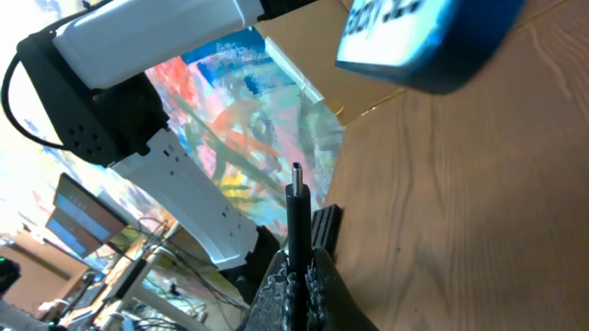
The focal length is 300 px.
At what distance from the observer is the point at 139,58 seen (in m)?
0.25

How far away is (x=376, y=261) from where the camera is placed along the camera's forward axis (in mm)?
455

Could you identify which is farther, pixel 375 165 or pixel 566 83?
pixel 375 165

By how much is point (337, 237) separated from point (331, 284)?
507mm

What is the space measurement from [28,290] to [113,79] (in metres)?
2.79

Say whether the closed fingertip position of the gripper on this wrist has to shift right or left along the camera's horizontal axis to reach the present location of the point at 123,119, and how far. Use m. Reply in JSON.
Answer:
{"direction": "left", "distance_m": 0.167}

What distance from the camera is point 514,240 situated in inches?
13.05

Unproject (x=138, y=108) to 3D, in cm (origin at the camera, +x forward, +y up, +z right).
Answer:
(31.4, 5.9, -16.2)

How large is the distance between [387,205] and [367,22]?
0.49 meters

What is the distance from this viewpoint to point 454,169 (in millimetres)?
469

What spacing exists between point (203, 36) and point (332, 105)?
2.284ft

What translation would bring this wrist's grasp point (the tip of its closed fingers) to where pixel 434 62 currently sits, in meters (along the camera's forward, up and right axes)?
(-0.061, 0.046, 0.017)

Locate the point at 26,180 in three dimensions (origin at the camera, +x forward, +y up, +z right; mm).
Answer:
(1818, -102, -1633)

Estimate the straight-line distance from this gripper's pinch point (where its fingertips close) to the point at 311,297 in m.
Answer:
0.02

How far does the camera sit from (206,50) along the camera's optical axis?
3.022 feet

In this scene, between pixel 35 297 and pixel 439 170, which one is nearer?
pixel 439 170

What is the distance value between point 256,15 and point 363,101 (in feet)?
2.26

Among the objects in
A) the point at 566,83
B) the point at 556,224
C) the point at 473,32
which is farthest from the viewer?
the point at 566,83

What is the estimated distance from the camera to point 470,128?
0.51 metres

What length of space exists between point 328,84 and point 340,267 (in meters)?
0.54

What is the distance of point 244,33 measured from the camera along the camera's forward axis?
846 mm

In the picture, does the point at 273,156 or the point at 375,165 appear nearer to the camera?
the point at 375,165

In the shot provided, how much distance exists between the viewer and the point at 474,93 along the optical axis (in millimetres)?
562

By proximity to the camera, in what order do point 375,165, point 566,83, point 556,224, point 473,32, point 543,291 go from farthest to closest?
1. point 375,165
2. point 566,83
3. point 556,224
4. point 543,291
5. point 473,32

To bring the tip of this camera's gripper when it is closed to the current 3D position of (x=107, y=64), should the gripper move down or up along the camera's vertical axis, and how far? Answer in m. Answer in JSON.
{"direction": "up", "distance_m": 0.119}

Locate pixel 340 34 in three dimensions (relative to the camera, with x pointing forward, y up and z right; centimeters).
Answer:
(74.9, 32.6, 12.2)

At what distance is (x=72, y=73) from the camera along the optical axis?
0.834 feet
